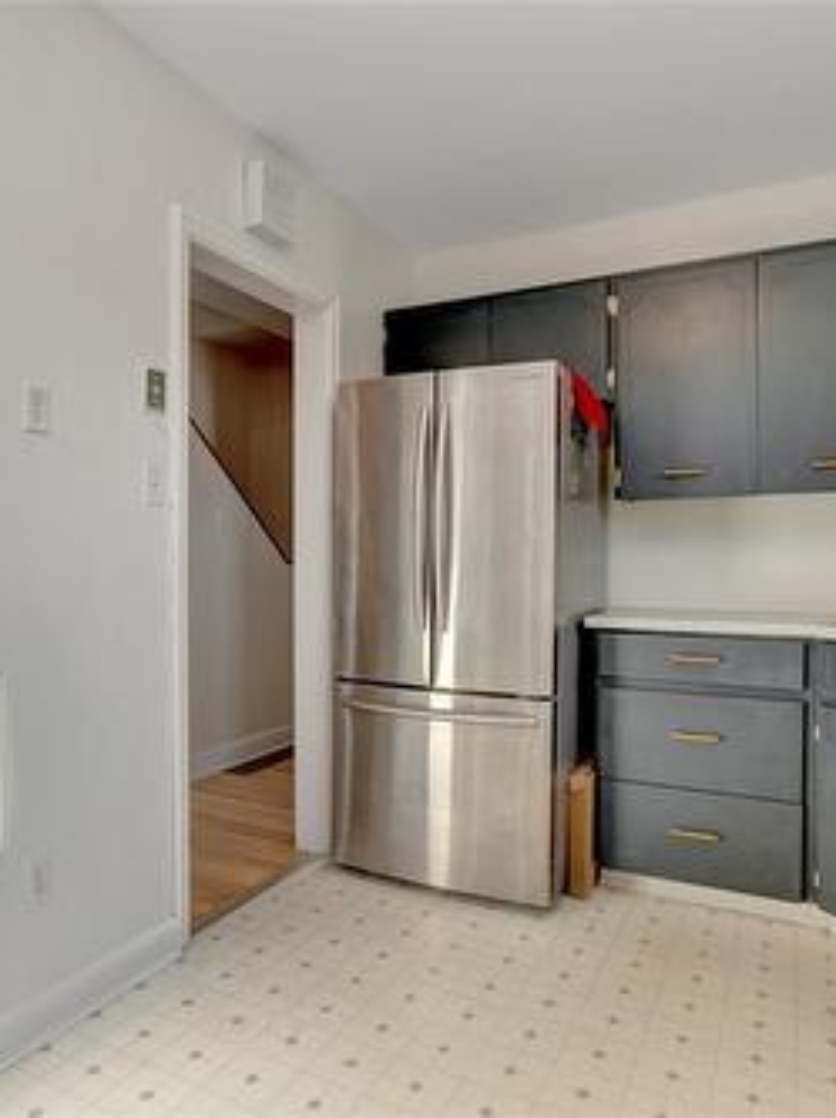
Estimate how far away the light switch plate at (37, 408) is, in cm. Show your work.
Edge pixels: (38, 383), (37, 435)
True size ≈ 12.2 cm
Apparent size = √((38 − 37)² + (435 − 383)²) = 52 px
Focal length ≈ 780 px
Distance from the camera = focal length × true size / apparent size = 780 × 12.2 / 52 = 183.0 cm
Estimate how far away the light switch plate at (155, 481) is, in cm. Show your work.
Edge pixels: (153, 457), (153, 506)
True size ≈ 13.6 cm
Apparent size = 506 − 457 = 49 px
Distance from the camera = focal length × true size / apparent size = 780 × 13.6 / 49 = 216.5 cm
